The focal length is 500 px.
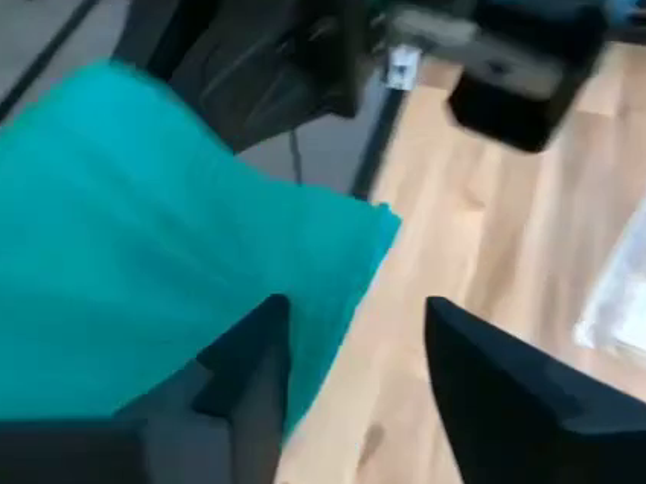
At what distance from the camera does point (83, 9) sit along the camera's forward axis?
1817 millimetres

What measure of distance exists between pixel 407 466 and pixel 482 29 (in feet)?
0.961

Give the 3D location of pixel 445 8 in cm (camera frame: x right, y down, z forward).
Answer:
(2.9, -5.5, 11.5)

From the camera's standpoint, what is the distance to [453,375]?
0.294ft

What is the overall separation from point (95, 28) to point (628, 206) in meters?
1.895

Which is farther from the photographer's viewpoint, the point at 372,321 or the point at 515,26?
the point at 372,321

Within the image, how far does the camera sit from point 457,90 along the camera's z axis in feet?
0.468

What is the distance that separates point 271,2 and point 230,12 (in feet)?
0.034

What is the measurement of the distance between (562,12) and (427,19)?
3.1 centimetres

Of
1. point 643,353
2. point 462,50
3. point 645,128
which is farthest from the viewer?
point 645,128

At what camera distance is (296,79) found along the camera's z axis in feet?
0.458

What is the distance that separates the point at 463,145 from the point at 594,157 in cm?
10.8

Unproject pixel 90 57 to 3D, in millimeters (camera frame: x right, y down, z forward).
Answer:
(-818, -651, 1692)

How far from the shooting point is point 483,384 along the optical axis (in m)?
0.077

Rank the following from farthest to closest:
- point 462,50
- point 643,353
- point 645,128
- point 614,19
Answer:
1. point 645,128
2. point 643,353
3. point 462,50
4. point 614,19

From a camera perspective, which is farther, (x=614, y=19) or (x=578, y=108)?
(x=578, y=108)

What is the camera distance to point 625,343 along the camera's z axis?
1.132 ft

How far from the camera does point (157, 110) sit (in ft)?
0.366

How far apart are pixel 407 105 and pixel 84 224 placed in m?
0.403

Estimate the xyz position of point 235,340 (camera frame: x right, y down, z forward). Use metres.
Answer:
(-0.015, 0.016, 0.082)

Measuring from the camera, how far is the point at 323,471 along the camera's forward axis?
333 millimetres

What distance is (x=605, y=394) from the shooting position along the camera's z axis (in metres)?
0.064

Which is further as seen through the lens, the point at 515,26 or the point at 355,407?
the point at 355,407
